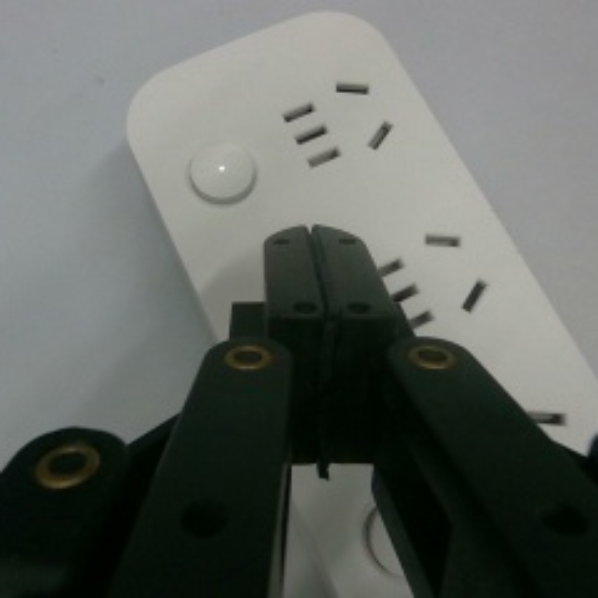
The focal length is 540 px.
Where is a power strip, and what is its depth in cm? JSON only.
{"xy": [287, 135], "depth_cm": 12.4}
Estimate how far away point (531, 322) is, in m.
0.113
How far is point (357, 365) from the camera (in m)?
0.078
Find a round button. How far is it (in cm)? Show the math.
Position in the image: (223, 165)
Opposite edges: (190, 173), (255, 173)
Size in the image = 255 - 190 = 65 px
Real size ~ 1.4 cm
Depth = focal length * real size / size in the image = 540 * 1.4 / 65 = 11.6 cm
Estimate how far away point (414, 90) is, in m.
0.127
